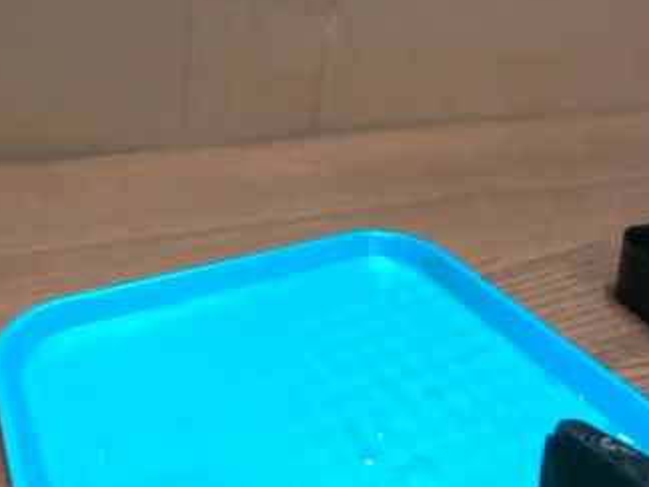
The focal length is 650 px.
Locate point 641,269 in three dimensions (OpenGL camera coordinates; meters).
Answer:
(0.197, -0.016, -0.444)

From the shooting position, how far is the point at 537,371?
1.280 ft

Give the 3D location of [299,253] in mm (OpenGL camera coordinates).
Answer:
(-19, -7, -449)

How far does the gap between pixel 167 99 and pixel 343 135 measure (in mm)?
192

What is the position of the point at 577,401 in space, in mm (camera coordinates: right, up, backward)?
(133, -84, -374)

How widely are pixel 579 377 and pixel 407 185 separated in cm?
26.0

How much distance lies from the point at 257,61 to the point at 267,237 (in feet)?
0.695

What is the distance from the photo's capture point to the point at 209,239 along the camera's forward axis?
1.579 ft

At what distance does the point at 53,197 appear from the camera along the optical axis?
0.511 meters

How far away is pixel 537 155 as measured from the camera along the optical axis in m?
0.693

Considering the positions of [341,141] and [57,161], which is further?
[341,141]

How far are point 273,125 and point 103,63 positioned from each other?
18.4cm

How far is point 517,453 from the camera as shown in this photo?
33.5 cm

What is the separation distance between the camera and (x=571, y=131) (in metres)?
0.764

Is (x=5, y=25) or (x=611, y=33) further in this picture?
(x=611, y=33)

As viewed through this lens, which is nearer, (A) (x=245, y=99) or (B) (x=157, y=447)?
(B) (x=157, y=447)

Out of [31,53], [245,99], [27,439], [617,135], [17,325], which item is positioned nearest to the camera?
[27,439]

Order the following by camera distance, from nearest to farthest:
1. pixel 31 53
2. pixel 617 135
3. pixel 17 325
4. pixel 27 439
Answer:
pixel 27 439 → pixel 17 325 → pixel 31 53 → pixel 617 135

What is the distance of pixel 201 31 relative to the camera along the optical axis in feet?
1.895

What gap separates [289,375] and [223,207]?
0.668 ft

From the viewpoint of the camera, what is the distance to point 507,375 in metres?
0.385

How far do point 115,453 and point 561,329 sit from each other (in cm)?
28.4

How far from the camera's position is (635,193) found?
0.634m
